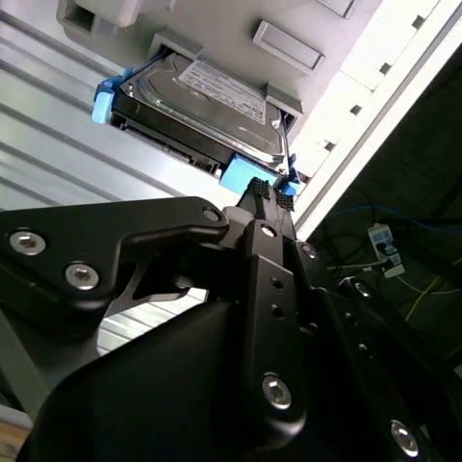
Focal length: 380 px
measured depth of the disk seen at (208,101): 22.7 centimeters
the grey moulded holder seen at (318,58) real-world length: 5.5 centimeters
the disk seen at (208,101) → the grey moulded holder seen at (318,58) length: 12.4 centimeters
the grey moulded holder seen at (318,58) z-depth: 30.1 centimeters
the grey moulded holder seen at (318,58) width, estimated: 1.8 centimeters
